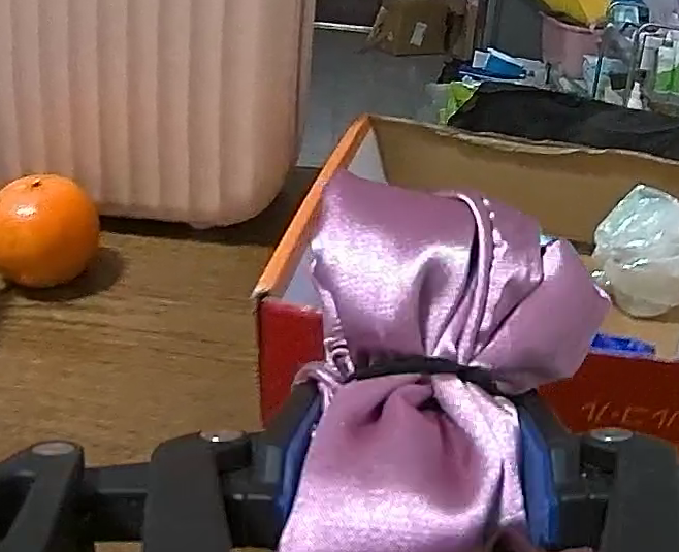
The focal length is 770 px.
If I'm looking through this camera, how far away is point [664, 369]? -> 24.5cm
If I'm looking through this camera, how far away is the satin pouch at pixel [440, 378]? -> 13.1cm
If I'm looking through this camera, how far away is point [345, 111]? -> 316.0cm
If I'm looking through this camera, how far away is point [15, 100]? -> 41.0cm
If I'm looking through this camera, how far away is point [106, 45]? -> 39.2cm
If I'm looking through this camera, how far away is point [338, 536]? -> 10.4cm
What's the z-distance of point [452, 361] from the camera? -> 13.4cm
